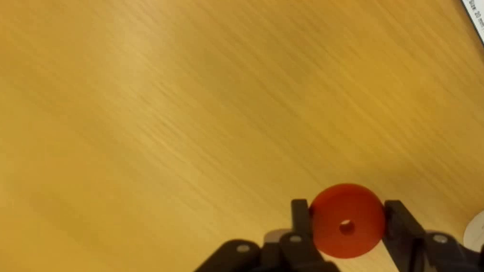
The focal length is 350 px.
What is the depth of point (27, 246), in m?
0.355
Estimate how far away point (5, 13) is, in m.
0.255
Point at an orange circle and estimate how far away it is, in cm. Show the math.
Position in the image: (346, 198)
Opposite edges: (342, 183), (353, 258)
Size in pixels = √((353 − 342)² + (258 − 183)²) = 76 px
Physical size ≈ 3.7 cm
Depth = focal length × physical size / size in pixels = 350 × 3.7 / 76 = 17.0 cm
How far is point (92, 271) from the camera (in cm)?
35.3
